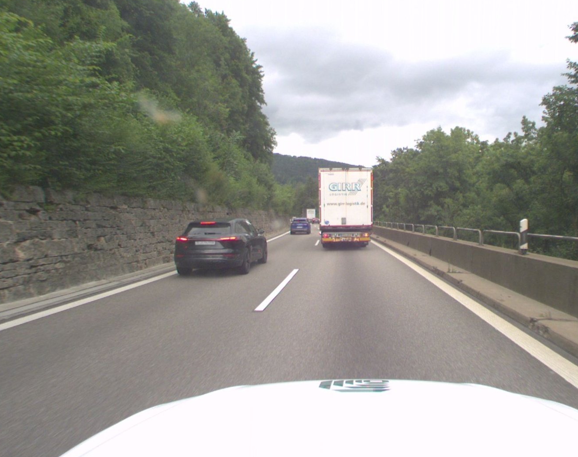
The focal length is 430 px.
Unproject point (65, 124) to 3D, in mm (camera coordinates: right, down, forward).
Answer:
(-5257, -2495, 11163)

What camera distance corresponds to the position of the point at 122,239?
512 inches

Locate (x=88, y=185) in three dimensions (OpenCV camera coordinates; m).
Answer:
(-5.06, -1.10, 11.94)

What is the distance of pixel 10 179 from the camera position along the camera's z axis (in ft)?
29.9

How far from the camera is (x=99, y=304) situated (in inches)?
346

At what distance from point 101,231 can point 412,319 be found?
8886mm

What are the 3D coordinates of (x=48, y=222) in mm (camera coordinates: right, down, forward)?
(-5116, -139, 10171)

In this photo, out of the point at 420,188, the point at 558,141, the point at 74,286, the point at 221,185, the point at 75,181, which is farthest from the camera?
the point at 420,188

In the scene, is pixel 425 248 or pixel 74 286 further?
pixel 425 248

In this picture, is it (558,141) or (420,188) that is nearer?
(558,141)

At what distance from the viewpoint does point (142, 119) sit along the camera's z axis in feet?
49.7

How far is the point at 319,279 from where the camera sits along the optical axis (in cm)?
1105

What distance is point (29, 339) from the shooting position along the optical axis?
624cm

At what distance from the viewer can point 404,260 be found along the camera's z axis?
14992 mm

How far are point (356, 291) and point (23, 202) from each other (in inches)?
277

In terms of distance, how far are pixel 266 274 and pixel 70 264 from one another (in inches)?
186

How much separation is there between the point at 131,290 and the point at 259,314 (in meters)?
4.50

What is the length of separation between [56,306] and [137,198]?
667 centimetres

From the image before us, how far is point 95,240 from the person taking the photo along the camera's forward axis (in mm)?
11649

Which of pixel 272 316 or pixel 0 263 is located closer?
pixel 272 316

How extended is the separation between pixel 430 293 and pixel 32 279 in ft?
25.8

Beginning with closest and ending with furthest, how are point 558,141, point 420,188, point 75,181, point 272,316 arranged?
point 272,316 → point 75,181 → point 558,141 → point 420,188

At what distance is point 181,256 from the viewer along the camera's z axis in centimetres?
1103
